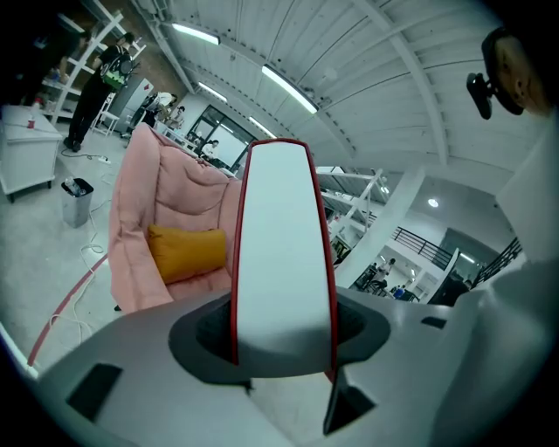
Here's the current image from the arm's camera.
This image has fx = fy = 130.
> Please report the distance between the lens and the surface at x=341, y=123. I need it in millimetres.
Looks like 2057 millimetres.
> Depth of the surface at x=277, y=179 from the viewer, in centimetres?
Maybe 10.3 centimetres.
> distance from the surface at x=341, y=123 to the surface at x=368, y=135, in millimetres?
563 millimetres or so.
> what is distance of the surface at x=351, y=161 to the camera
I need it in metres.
I'd estimate 2.846 metres.
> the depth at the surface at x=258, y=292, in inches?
I'd estimate 2.9 inches.
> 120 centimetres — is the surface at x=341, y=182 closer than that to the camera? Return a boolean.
false
